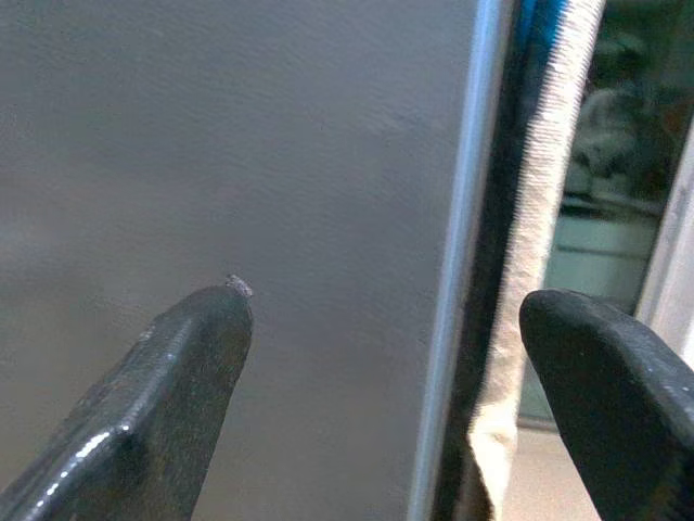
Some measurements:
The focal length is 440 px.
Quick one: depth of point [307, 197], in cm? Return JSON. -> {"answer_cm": 16.6}
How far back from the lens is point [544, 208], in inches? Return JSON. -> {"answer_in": 6.4}
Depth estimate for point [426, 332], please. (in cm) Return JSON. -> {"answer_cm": 17.9}
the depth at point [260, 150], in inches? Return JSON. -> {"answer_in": 6.4}
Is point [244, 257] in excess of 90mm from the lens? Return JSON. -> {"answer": true}
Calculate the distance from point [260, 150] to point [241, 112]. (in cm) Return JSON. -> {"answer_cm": 1.5}
